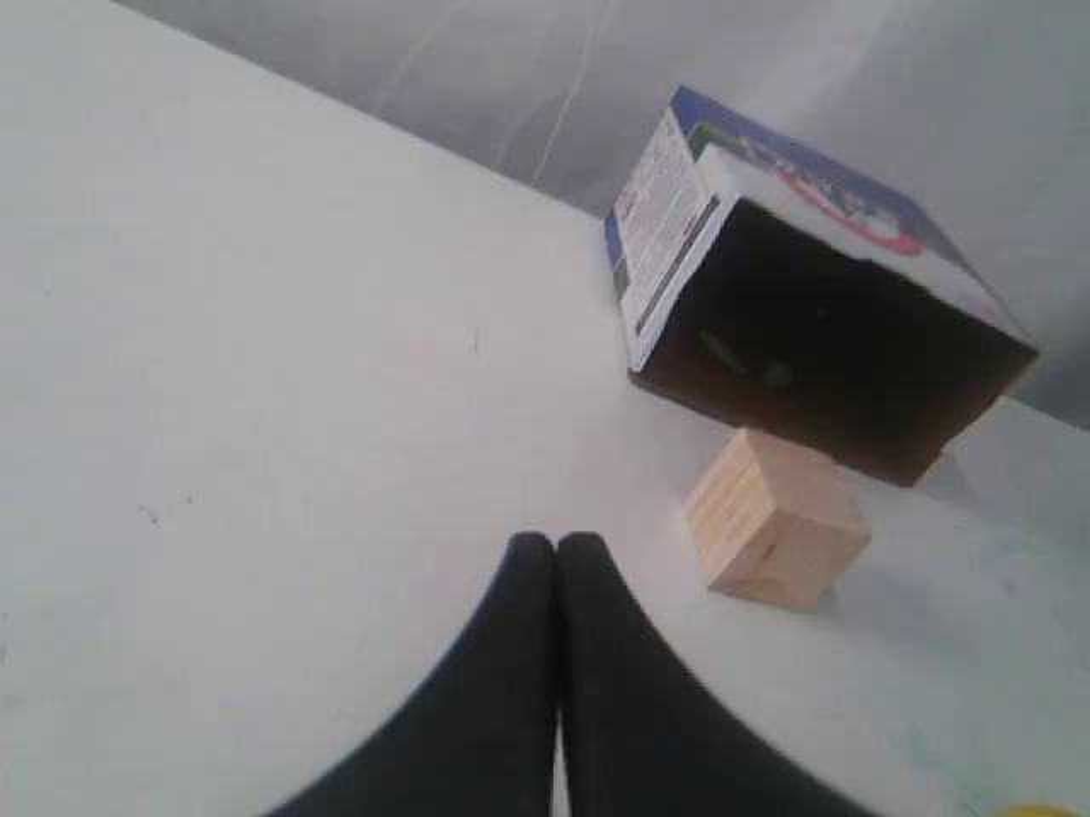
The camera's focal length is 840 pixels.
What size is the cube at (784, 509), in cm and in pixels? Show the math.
Actual size: about 8.8 cm
Edge pixels: (722, 591), (823, 459)
Size in pixels = sqrt((823 - 722)^2 + (591 - 459)^2) = 166 px
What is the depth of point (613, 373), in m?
0.53
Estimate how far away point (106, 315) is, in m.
0.36
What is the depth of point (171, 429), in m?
0.33
